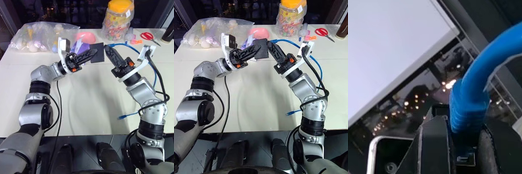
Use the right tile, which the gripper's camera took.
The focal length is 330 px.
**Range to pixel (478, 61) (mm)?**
71 mm

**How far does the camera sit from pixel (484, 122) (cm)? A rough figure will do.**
8 cm

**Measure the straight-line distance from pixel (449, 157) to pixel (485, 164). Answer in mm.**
11 mm

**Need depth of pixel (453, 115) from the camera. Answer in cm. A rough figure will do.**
8 cm

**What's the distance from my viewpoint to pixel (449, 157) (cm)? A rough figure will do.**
7 cm

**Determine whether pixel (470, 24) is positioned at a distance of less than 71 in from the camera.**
yes

